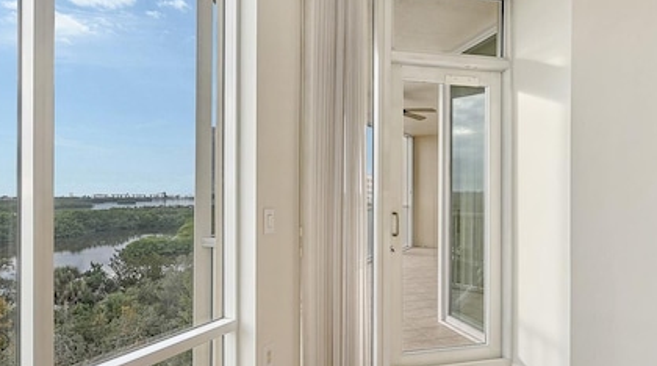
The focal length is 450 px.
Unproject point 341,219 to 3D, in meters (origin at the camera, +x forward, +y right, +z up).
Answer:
(2.56, 0.08, -0.21)

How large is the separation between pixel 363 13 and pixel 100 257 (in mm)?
1897

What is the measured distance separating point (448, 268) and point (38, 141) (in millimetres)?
2618

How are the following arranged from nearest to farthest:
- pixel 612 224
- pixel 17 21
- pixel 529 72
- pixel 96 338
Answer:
pixel 17 21 < pixel 96 338 < pixel 612 224 < pixel 529 72

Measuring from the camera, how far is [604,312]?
2.38m

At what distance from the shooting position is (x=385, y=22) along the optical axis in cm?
280

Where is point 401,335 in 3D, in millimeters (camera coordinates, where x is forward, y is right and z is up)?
(2872, 467, -981)

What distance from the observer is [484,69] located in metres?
3.01

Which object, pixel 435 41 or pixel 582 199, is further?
pixel 435 41

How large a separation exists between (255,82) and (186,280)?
971mm

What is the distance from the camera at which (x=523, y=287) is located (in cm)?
288

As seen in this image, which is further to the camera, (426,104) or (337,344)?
(426,104)

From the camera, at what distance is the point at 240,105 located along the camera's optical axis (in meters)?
2.17

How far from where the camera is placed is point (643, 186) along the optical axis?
2.31 meters

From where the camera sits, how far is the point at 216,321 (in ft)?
6.95

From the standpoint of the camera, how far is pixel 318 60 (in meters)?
2.50

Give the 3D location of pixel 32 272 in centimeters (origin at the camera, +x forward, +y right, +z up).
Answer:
(134, -89, -27)

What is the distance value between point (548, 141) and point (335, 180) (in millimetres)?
1277

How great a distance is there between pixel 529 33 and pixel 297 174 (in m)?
1.72

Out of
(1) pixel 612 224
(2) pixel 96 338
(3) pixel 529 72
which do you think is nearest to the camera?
(2) pixel 96 338

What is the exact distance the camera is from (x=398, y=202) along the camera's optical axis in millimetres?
2867

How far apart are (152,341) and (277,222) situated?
2.63ft

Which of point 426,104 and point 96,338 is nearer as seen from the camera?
point 96,338
